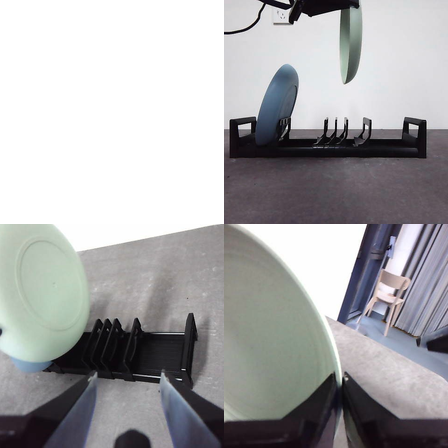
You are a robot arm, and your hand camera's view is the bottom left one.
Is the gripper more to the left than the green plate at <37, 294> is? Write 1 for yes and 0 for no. 0
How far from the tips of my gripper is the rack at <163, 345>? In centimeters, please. 34.4 cm
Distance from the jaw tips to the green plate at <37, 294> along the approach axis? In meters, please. 0.192 m
